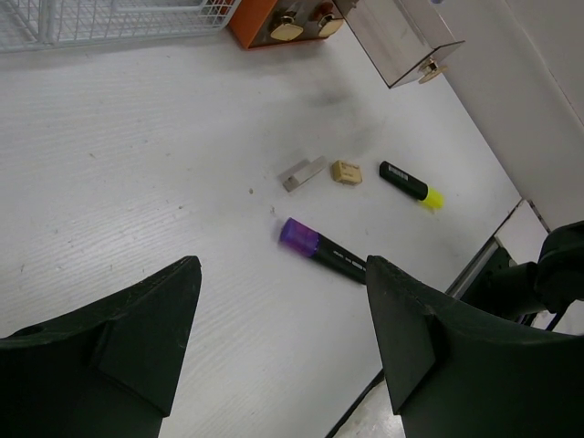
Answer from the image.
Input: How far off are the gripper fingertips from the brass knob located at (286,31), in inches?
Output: Around 13.4 inches.
